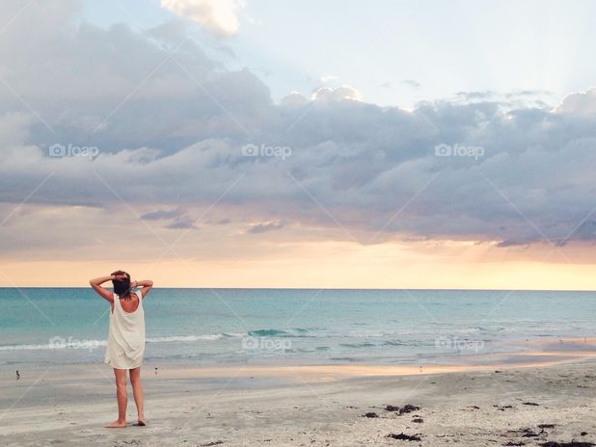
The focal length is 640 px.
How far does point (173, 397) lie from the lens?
46.1 ft

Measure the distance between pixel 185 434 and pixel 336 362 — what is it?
14.8 meters

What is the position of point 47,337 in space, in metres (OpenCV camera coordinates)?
(-14.99, 6.89, 37.39)

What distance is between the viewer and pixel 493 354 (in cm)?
2789

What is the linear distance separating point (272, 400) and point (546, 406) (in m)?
5.29

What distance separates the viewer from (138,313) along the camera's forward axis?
977cm

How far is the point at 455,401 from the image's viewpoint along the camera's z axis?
43.3 feet

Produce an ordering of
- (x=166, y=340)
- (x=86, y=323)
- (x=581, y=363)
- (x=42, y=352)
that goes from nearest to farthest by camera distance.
1. (x=581, y=363)
2. (x=42, y=352)
3. (x=166, y=340)
4. (x=86, y=323)

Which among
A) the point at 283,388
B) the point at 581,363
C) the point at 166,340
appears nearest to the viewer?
the point at 283,388

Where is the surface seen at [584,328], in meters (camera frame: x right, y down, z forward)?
(20.31, 7.55, 47.48)

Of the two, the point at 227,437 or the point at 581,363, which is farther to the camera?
the point at 581,363

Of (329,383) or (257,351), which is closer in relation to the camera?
(329,383)

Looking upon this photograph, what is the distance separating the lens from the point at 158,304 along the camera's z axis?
7803 centimetres

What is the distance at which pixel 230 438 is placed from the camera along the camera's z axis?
964cm

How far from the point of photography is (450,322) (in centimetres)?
5844

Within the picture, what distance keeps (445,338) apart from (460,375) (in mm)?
21496

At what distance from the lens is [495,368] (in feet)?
69.5

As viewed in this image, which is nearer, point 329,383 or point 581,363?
point 329,383

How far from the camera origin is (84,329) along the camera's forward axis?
45883 mm

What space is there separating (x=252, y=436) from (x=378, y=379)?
328 inches

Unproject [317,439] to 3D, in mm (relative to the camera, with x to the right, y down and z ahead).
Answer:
(273, 3157, 9421)

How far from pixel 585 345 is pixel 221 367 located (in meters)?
19.9

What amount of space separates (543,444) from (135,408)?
756 cm
